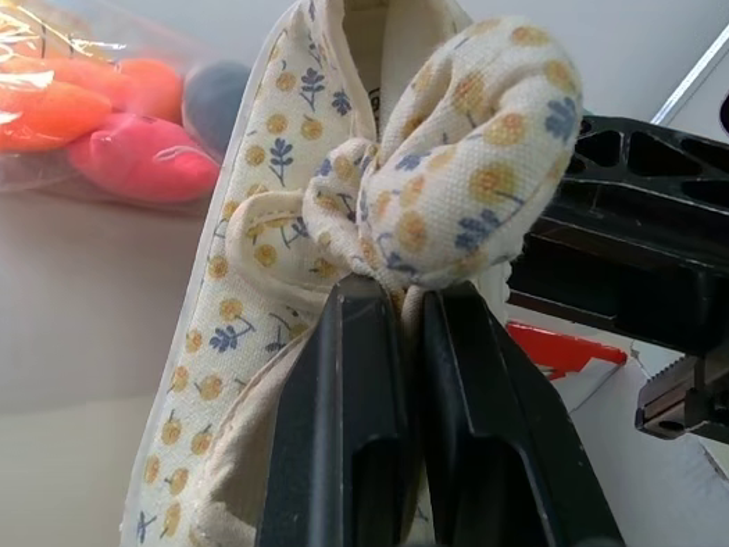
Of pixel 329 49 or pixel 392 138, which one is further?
pixel 329 49

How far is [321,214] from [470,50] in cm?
4.2

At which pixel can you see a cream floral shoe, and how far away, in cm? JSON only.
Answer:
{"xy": [367, 188], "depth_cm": 7.8}

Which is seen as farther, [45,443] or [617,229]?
[45,443]

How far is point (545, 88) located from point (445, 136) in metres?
0.014

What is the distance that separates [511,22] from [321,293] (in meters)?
0.060

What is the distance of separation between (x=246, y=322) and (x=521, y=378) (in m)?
0.062

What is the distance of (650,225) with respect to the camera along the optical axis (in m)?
0.092

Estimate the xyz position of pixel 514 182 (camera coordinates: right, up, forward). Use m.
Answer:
(0.017, 0.010, 0.062)

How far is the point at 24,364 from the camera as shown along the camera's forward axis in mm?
230

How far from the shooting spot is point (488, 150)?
0.204ft

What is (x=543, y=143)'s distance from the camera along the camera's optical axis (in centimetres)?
6.2

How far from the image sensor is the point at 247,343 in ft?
0.363

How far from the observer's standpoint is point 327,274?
110 mm

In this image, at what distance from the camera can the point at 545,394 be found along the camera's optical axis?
68 mm

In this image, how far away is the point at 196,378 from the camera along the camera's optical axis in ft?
0.367

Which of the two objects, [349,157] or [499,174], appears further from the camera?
[349,157]

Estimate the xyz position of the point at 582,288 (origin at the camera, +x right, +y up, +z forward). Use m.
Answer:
(0.047, -0.003, 0.120)
